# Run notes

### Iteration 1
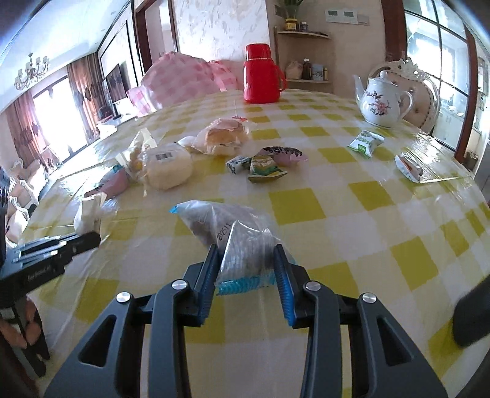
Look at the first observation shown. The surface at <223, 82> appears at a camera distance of 46.8 in.
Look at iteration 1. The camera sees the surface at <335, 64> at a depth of 37.9 in.

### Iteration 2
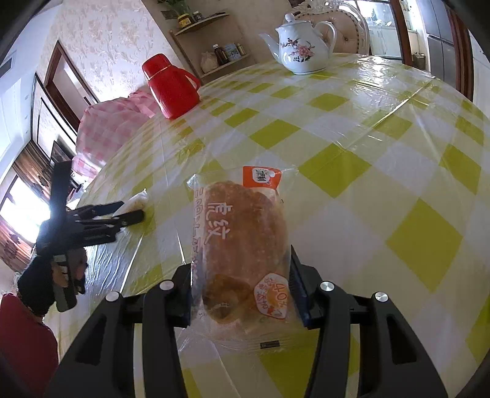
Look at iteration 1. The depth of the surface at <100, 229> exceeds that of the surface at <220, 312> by 3.1 in.
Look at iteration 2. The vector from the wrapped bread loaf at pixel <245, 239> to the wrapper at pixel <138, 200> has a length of 9.0 in.
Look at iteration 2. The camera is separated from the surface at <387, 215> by 4.5 in.
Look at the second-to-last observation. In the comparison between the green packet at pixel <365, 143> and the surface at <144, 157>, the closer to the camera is the surface at <144, 157>.
